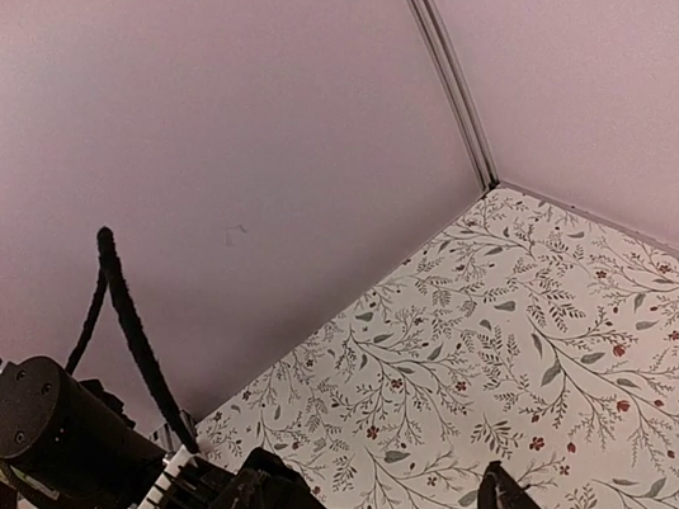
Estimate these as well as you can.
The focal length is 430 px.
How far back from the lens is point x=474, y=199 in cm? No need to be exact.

85 cm

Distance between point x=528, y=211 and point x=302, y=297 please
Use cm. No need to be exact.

42 cm

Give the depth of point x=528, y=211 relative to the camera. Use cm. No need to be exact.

69 cm

